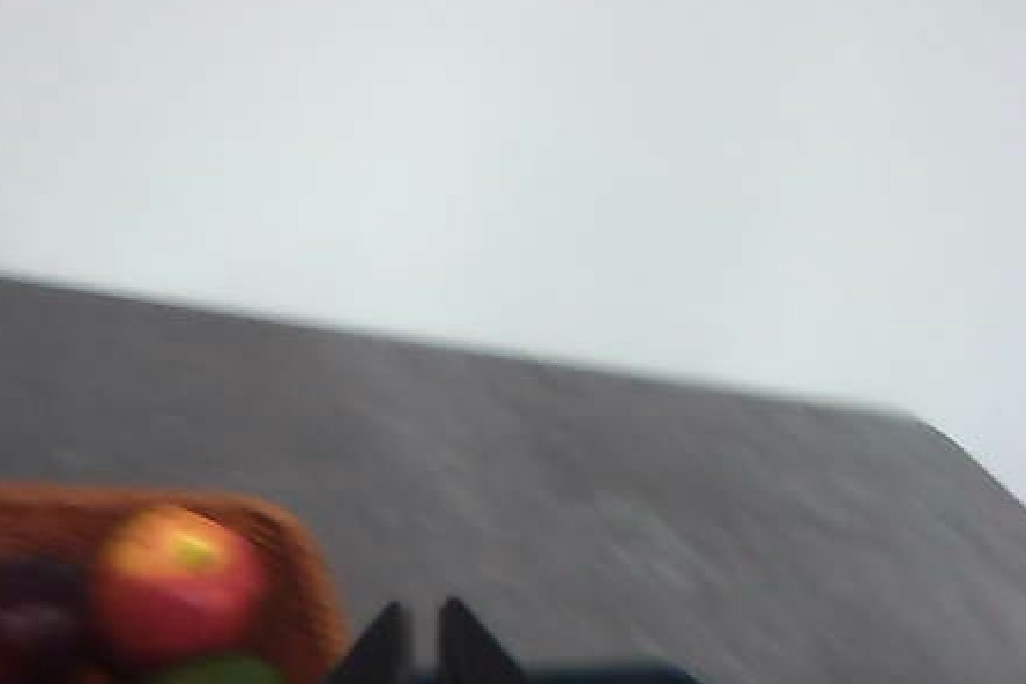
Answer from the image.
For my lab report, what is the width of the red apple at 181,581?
7.3 cm
